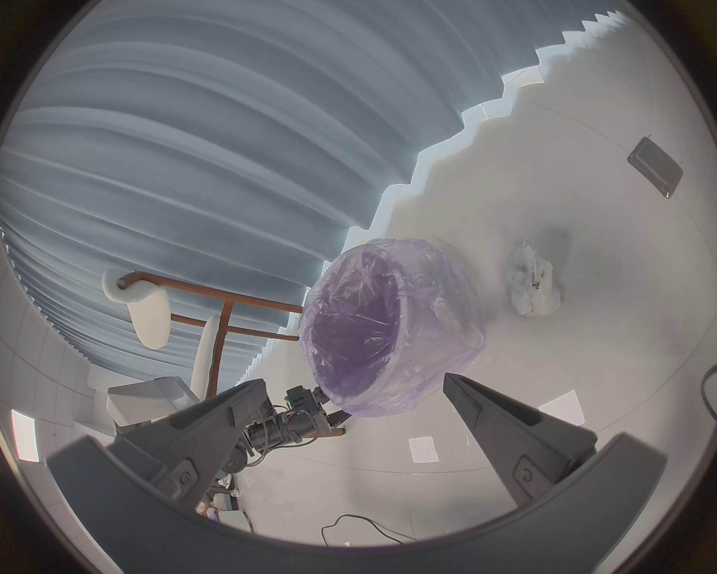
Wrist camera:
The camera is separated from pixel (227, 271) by seventy-five centimetres.
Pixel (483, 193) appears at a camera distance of thirty-six centimetres.
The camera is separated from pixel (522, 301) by twenty-five centimetres.
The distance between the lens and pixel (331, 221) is seventy-one centimetres.
